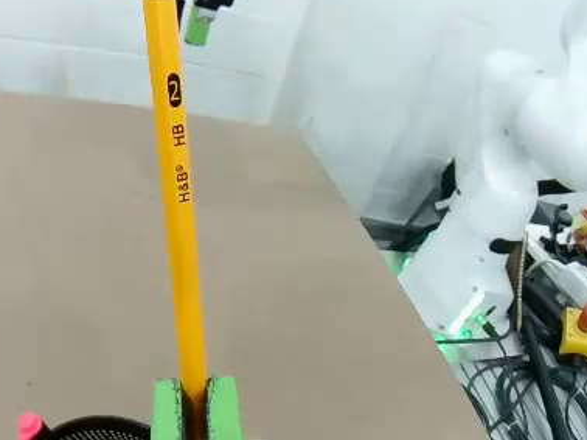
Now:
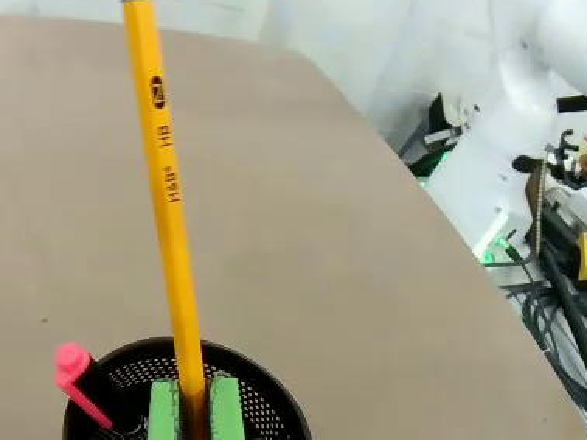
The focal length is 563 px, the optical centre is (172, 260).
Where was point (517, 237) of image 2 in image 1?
[498, 313]
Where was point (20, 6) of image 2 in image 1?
[49, 64]
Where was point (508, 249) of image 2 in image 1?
[485, 325]
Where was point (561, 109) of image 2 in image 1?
[542, 192]
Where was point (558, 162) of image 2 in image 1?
[551, 236]
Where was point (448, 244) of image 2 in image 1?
[407, 327]
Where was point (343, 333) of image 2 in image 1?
[289, 407]
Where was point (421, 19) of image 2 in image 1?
[436, 87]
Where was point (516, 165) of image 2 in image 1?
[493, 247]
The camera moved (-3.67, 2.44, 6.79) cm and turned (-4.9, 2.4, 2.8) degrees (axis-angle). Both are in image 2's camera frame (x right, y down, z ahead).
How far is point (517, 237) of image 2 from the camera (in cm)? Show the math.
In image 1: (498, 313)
Lens distortion: too large to triangulate
Estimated depth ≈ 68.9 cm
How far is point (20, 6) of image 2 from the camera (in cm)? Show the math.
In image 1: (49, 64)
Lens distortion: too large to triangulate
Estimated depth ≈ 149.0 cm
